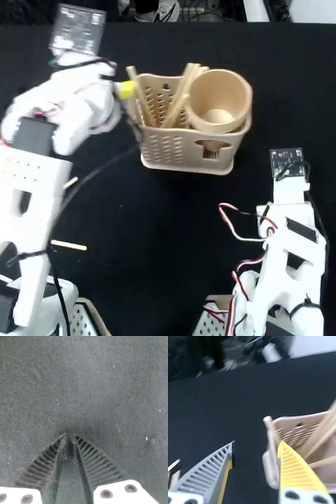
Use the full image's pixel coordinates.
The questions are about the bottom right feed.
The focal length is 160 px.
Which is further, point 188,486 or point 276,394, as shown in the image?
point 276,394

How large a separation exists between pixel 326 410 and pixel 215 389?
9.86 inches

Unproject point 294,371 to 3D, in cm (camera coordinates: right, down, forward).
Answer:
(10.6, -12.1, 40.1)

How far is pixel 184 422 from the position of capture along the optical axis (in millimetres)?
326

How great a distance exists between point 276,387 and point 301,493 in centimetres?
32.2

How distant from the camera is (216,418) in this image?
0.33m

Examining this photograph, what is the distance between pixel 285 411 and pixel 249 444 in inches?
4.24

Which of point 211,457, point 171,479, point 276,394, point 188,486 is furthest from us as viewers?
point 276,394

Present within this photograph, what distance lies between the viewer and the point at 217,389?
1.197ft

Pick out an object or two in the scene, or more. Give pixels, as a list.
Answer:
- basket (298, 432)
- leaning chopstick (270, 423)

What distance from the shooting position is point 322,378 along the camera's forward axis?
1.297 feet

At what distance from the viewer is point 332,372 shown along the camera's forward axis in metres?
0.41

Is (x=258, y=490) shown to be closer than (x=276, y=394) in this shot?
Yes

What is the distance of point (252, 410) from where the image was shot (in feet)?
1.14

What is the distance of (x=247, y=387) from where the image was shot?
371 mm

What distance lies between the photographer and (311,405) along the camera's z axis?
359 mm

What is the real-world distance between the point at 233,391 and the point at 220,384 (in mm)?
38

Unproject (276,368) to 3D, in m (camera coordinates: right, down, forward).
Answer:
(0.061, -0.130, 0.403)
